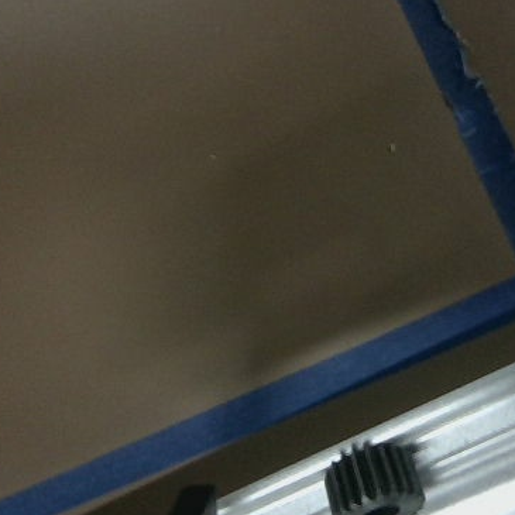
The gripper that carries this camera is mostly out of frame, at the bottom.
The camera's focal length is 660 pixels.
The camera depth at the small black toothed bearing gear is 15 cm.
